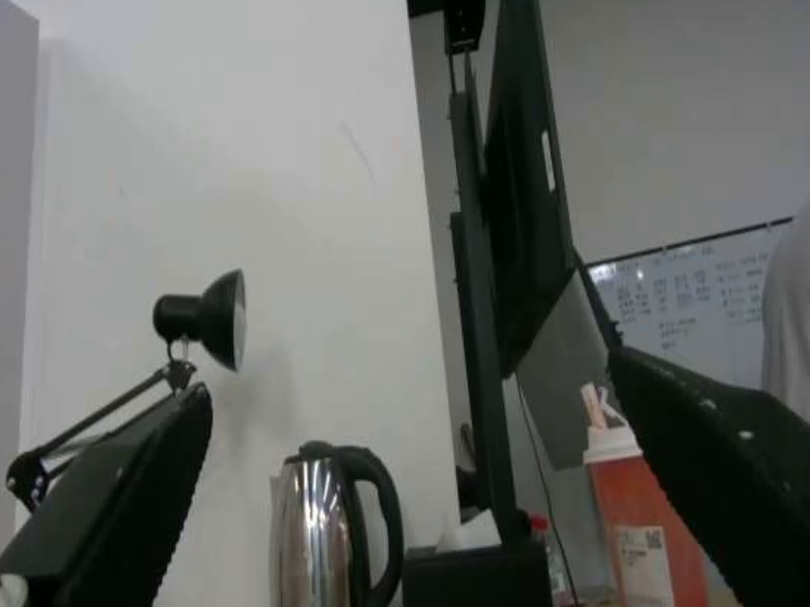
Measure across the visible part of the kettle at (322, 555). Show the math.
Physical span ≈ 19.8 cm
Edge pixels: (269, 555), (403, 555)
Apparent span = 403 − 269 = 134 px
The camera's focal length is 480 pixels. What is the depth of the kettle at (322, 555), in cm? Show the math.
Depth = focal length × physical span / apparent span = 480 × 19.8 / 134 = 70.9 cm
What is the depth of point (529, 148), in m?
0.788
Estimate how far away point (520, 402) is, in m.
2.079
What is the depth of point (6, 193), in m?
0.891
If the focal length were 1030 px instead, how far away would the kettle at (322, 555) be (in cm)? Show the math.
Depth = focal length × physical span / apparent span = 1030 × 19.8 / 134 = 152.2 cm
